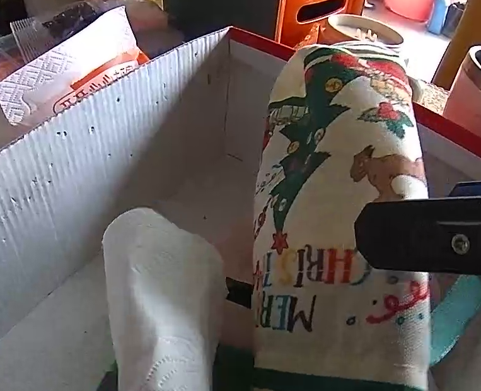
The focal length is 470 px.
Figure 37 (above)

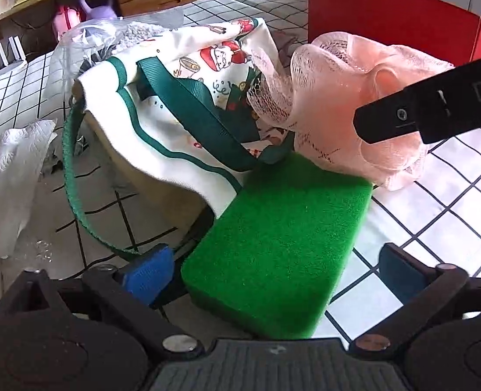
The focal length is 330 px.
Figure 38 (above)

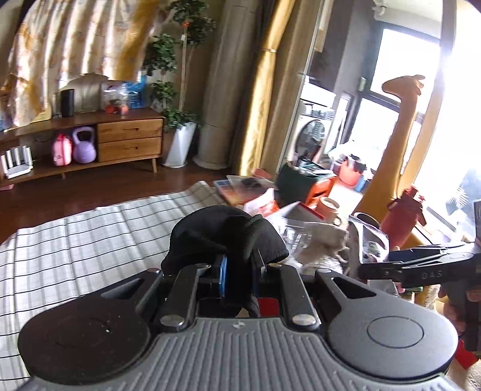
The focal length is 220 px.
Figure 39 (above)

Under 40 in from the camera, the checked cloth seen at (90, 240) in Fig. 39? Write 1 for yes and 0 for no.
1
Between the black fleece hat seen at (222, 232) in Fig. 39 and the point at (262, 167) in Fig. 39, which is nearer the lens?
Should be the black fleece hat seen at (222, 232) in Fig. 39.
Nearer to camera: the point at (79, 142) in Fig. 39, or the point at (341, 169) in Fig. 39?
The point at (79, 142) in Fig. 39 is nearer the lens.
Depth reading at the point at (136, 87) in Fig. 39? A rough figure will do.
About 59 in.
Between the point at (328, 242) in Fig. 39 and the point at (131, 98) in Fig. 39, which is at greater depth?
The point at (131, 98) in Fig. 39 is more distant.
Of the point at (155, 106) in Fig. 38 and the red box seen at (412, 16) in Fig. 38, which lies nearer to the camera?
The point at (155, 106) in Fig. 38, I think.
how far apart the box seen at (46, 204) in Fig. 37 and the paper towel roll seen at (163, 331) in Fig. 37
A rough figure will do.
Somewhere around 5 in.
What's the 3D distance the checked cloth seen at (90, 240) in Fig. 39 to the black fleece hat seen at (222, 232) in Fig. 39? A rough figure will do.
It comes to 18 in.
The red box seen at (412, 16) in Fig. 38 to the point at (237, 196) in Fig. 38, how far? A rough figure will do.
~9 in
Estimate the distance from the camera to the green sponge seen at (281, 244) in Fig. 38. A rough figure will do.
I'd estimate 6 in.
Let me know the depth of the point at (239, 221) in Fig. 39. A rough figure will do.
I'd estimate 6 in.
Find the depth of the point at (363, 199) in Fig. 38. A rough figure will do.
It's 7 in away.
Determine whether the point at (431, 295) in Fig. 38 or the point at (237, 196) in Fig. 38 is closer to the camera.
The point at (431, 295) in Fig. 38 is nearer the lens.
